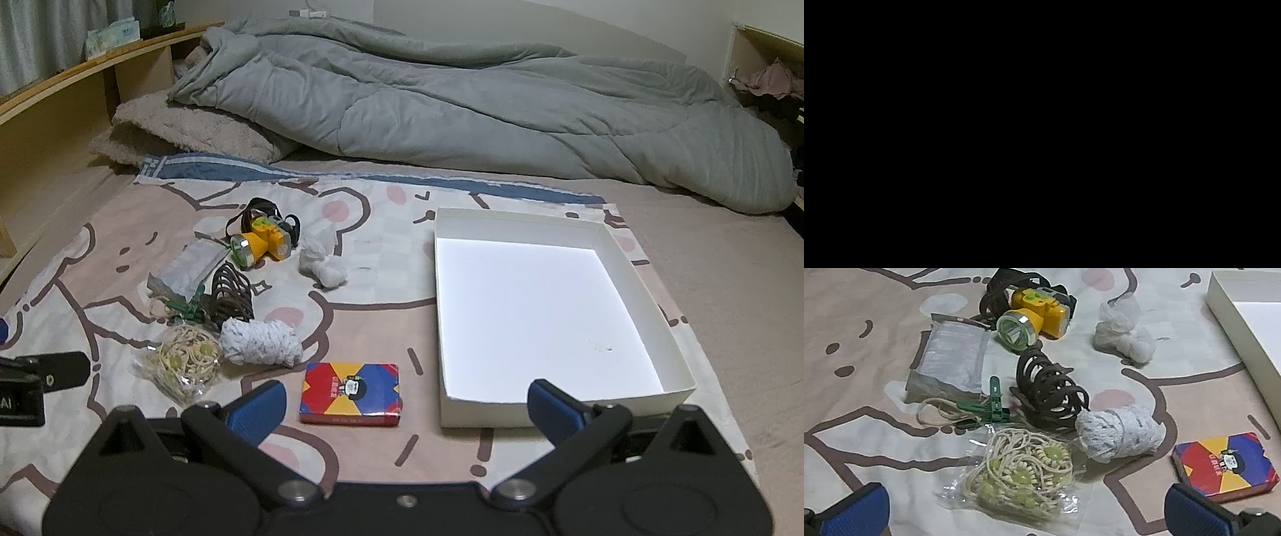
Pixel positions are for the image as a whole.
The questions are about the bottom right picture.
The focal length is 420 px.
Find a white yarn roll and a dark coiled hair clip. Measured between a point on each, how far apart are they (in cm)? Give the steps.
White yarn roll: at (1120, 432), depth ~ 33.7 cm
Dark coiled hair clip: at (1047, 393), depth ~ 37.6 cm
Gap in the image plane ~ 6.6 cm
Depth gap = 37.6 - 33.7 = 3.9 cm
Distance = sqrt(gap in the image plane**2 + depth gap**2) = sqrt(6.6**2 + 3.9**2) = 7.7 cm
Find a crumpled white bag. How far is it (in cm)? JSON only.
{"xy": [1126, 334], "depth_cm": 45.4}
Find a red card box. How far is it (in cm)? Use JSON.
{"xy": [1226, 467], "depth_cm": 33.9}
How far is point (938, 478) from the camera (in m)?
0.355
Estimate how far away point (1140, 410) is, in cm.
36.2
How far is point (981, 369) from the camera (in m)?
0.447
